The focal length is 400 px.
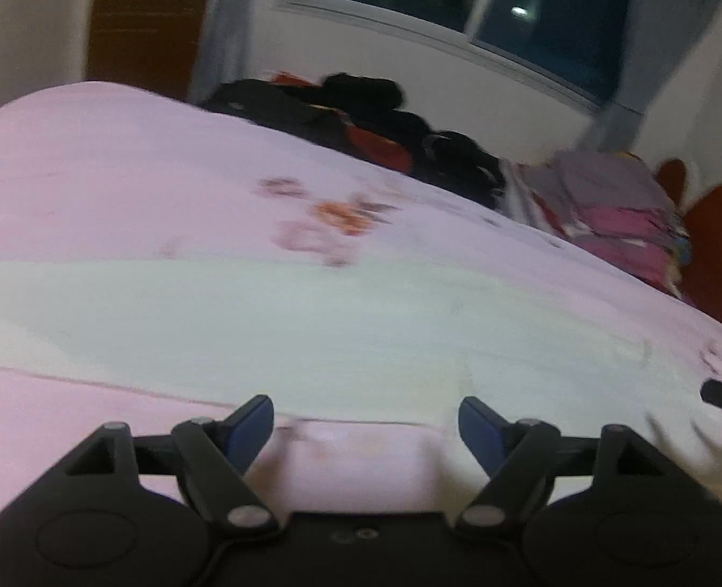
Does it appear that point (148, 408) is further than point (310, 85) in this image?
No

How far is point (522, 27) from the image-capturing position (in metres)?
1.44

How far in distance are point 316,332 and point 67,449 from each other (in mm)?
171

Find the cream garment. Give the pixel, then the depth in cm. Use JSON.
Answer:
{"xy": [250, 330], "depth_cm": 24.5}

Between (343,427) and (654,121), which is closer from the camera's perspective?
(343,427)

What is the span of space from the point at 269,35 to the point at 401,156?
3.615 ft

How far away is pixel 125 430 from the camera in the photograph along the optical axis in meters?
0.08

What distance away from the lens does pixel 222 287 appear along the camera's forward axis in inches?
10.34

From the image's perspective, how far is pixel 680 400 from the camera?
319 mm

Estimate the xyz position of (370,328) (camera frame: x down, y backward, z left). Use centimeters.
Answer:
(2.4, -27.5, -0.7)

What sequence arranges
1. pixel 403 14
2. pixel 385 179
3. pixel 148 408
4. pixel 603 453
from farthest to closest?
1. pixel 403 14
2. pixel 385 179
3. pixel 148 408
4. pixel 603 453

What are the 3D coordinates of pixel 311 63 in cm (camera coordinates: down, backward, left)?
(-108.6, -164.6, 23.5)

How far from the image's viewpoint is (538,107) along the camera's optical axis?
163.0cm

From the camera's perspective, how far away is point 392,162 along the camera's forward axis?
1.08m

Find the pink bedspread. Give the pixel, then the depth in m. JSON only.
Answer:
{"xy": [83, 170], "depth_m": 0.308}

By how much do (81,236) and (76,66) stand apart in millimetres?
2376

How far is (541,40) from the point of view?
4.788 ft

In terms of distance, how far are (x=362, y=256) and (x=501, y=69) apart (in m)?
1.74

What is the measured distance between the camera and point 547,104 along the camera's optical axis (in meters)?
1.62
